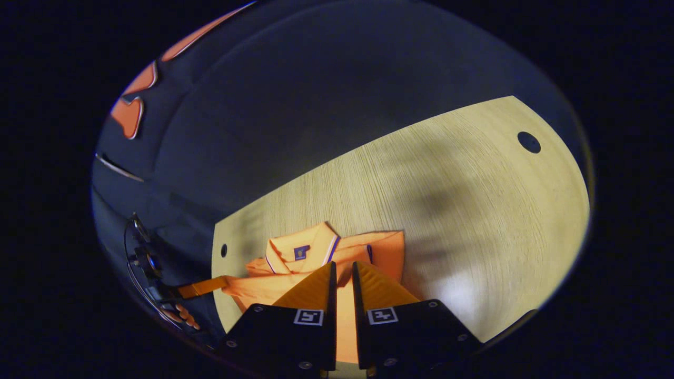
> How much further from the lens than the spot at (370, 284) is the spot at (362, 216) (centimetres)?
Roughly 14.9 centimeters farther from the camera.
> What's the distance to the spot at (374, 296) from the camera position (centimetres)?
I'd estimate 8.6 centimeters.
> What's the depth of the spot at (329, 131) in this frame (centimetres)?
25.6 centimeters from the camera.
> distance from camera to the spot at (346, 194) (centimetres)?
Depth: 28.4 centimeters.
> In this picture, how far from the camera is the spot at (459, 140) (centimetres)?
The depth is 21.6 centimeters.
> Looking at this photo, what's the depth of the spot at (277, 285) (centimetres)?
Its depth is about 24.2 centimeters.
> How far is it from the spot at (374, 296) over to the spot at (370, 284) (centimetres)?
It's about 1.5 centimeters.
